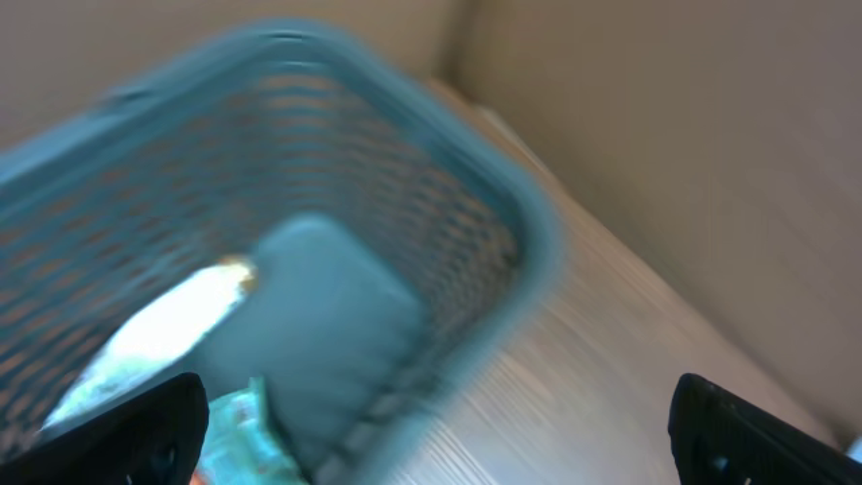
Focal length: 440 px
Operator check: the pale green plastic packet left or right of TCP? My answer: left.
From the jaws, how far left or right is the basket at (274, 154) in centimeters? A rough figure will do. Roughly 16 centimetres left.
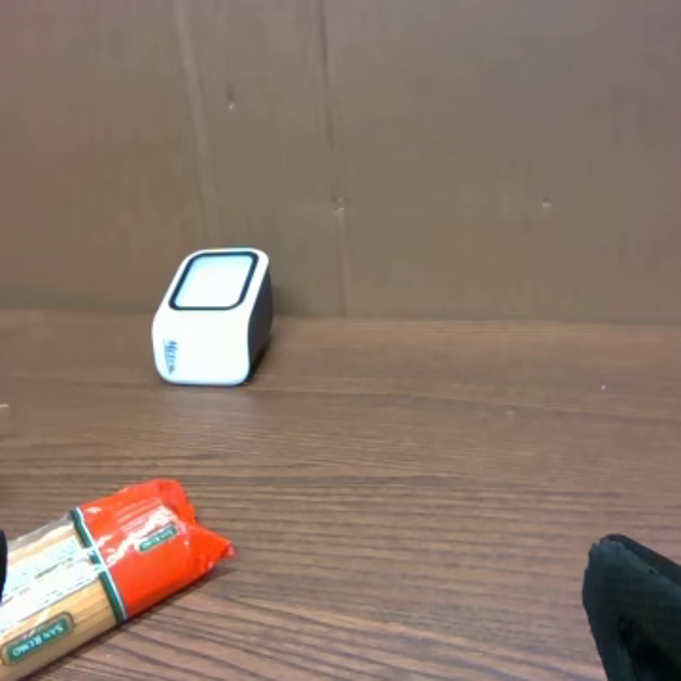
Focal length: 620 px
Operator check: the spaghetti bag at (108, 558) left or right of TCP? My answer: left.
